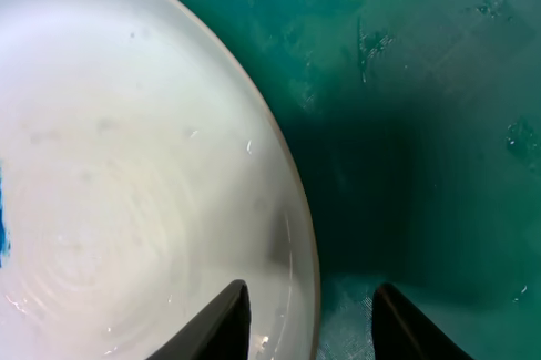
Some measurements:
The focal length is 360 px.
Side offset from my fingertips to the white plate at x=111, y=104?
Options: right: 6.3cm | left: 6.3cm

left: 6.3cm

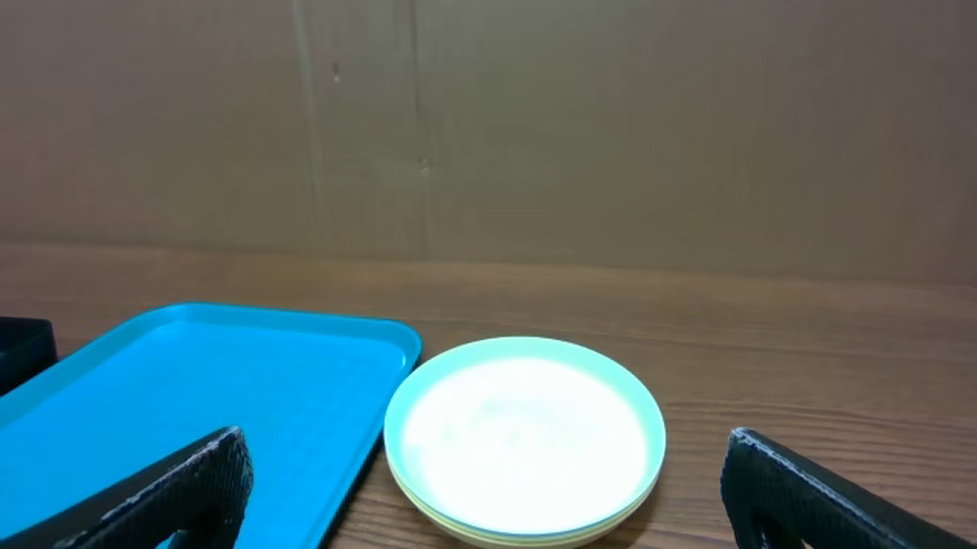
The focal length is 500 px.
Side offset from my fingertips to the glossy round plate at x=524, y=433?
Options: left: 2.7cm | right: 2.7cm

right: 2.7cm

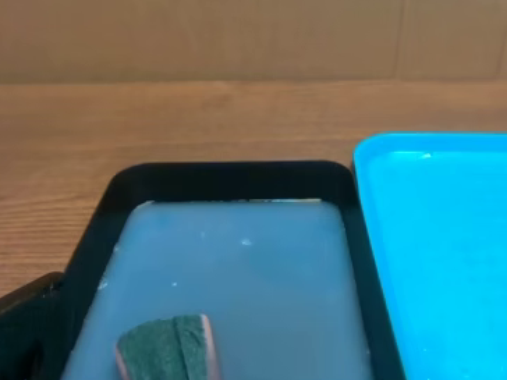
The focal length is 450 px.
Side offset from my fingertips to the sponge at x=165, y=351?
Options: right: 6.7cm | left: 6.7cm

left: 6.7cm

